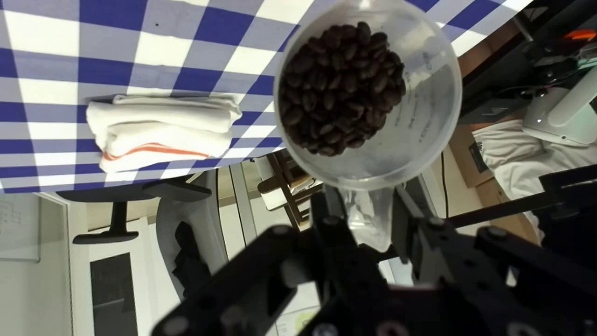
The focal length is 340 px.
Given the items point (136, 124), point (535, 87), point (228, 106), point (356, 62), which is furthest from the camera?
point (535, 87)

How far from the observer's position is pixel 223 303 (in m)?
0.089

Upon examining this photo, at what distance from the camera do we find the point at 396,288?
9.7 cm

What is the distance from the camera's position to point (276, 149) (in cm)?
56.9

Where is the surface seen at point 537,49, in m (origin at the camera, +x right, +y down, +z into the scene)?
(0.292, -0.146, 0.419)

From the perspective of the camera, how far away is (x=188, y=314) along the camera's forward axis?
3.34 inches

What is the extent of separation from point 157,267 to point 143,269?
0.096m

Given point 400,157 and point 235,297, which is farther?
point 400,157

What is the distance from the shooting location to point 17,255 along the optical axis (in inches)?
66.46

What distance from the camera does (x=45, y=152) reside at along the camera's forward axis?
398 millimetres

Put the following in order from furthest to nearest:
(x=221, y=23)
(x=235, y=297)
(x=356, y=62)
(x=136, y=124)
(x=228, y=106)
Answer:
(x=228, y=106) → (x=136, y=124) → (x=221, y=23) → (x=356, y=62) → (x=235, y=297)

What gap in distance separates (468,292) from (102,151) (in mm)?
454

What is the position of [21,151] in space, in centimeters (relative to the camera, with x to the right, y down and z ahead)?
(-31.2, -1.9, 38.4)

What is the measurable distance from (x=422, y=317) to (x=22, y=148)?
451mm

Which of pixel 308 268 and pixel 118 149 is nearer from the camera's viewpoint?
pixel 308 268

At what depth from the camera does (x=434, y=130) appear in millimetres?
175

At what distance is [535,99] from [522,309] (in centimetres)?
65.7

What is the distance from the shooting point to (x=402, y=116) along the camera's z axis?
0.643 ft

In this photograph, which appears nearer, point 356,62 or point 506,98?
point 356,62

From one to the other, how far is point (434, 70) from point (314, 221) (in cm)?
10.3

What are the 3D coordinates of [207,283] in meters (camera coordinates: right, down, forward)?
(-0.026, 0.032, 0.097)

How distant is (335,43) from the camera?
171 millimetres

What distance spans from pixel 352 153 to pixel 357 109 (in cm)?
2.7
